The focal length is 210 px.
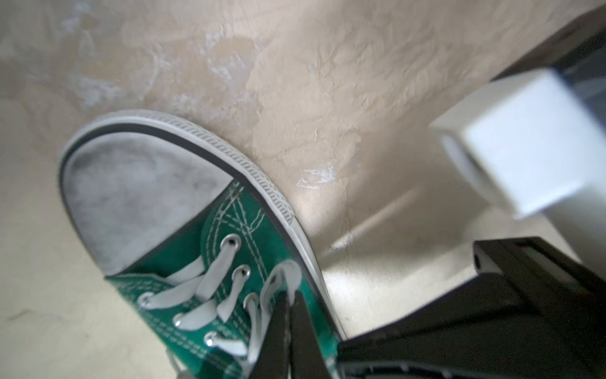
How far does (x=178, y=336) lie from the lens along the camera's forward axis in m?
0.104

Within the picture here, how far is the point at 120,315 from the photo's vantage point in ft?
0.463

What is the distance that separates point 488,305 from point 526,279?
0.066 ft

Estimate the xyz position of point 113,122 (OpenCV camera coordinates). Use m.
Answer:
(-0.073, -0.023, 0.086)

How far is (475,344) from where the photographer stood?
0.073m

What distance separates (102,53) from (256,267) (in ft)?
0.440

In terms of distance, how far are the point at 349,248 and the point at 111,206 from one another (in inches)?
5.12

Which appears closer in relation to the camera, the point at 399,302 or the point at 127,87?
the point at 127,87

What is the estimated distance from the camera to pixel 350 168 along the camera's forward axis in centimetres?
13.3

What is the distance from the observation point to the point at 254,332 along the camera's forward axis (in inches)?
3.97

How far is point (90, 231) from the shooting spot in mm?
89

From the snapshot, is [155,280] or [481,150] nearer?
[481,150]

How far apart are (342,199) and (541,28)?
0.496 feet

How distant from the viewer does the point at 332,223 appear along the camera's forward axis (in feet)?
0.457

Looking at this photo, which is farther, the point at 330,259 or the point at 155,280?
the point at 330,259

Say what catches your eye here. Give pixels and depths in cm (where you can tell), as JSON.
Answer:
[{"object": "rubber toe cap", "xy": [131, 203], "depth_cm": 8.7}, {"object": "laces", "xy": [210, 285]}]

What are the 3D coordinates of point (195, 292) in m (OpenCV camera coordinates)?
(-0.044, 0.047, 0.097)

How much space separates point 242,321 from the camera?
0.336ft
